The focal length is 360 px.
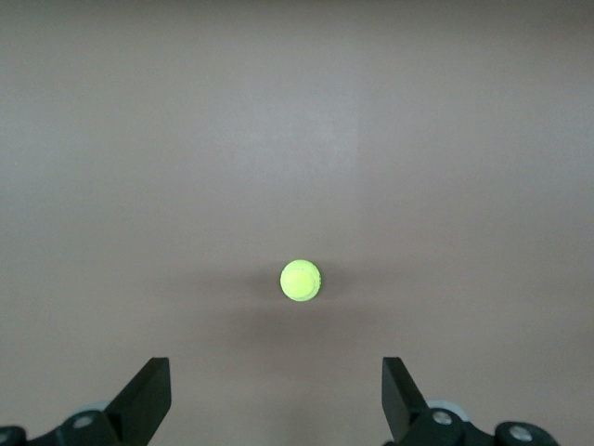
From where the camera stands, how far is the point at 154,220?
602mm

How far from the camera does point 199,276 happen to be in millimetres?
609

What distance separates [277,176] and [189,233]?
17.7cm

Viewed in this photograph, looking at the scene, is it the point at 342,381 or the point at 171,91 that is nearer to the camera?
the point at 171,91

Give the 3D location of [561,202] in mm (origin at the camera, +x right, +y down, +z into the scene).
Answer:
(435, -41, 591)

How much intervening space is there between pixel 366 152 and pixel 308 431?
0.49m

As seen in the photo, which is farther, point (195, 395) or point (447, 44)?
point (195, 395)

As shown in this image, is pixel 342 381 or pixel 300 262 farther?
pixel 342 381

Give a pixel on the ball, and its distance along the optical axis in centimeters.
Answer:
(301, 280), 56.1 centimeters

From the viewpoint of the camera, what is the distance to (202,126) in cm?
58.7

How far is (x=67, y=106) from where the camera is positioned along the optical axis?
0.59m

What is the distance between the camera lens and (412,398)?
0.12 metres

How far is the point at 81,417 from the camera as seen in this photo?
10.2 cm

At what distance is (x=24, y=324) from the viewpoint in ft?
2.03

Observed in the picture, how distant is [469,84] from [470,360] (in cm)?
46.3

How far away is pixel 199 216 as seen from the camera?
1.969ft

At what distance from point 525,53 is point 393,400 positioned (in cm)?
64.5

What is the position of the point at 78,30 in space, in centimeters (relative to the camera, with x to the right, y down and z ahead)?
(-35.8, -31.8, 57.6)
